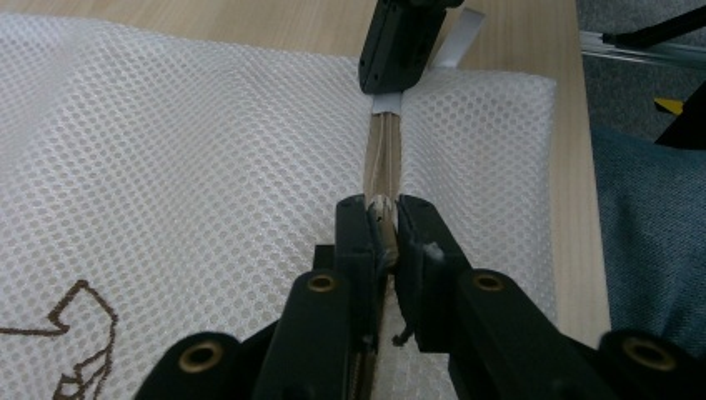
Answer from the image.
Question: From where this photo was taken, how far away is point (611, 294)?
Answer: ~18.1 centimetres

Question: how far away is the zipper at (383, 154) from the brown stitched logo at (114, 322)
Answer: ~11.3 centimetres

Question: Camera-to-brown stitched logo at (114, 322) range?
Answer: ~12.2 centimetres

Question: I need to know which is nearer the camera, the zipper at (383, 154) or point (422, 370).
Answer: point (422, 370)

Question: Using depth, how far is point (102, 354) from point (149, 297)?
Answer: ~2.1 centimetres

